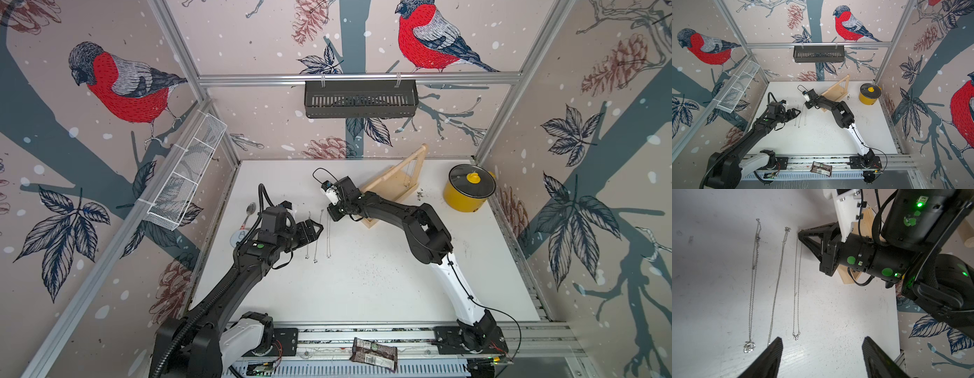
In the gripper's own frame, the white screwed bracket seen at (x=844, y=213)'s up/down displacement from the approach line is 10.1 cm up.
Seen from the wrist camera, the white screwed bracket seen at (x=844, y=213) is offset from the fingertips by 3.3 cm right.
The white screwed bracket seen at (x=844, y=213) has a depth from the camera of 15.5 cm.
